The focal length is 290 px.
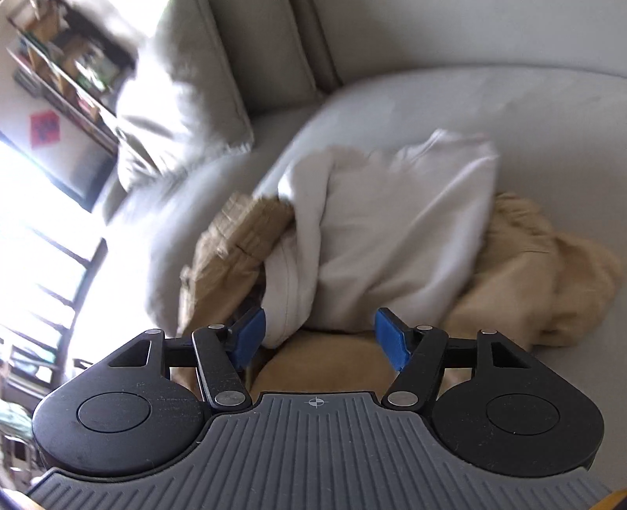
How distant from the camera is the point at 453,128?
1.014 feet

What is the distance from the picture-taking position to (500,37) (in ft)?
0.965

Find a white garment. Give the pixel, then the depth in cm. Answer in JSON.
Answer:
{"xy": [392, 235], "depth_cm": 19.7}

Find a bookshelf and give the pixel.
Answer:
(66,66)

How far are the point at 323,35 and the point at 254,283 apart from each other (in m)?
0.564

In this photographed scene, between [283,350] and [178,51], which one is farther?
[178,51]

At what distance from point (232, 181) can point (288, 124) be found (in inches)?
6.43

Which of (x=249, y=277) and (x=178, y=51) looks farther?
(x=178, y=51)

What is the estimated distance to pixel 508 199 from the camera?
7.51 inches

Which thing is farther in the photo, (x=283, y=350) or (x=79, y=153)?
(x=79, y=153)

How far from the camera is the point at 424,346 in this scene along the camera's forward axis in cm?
7.9

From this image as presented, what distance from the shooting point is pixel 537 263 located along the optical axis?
14.2 cm

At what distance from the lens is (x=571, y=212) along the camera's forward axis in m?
0.189

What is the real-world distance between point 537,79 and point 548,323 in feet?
1.198

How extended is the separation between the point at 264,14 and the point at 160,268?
547 mm

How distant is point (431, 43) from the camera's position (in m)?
0.380

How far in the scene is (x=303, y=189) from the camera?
0.237 metres

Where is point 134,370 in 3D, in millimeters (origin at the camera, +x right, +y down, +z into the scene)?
(-50, 32, 62)

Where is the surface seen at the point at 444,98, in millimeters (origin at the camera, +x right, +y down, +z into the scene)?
(173, -218, 347)
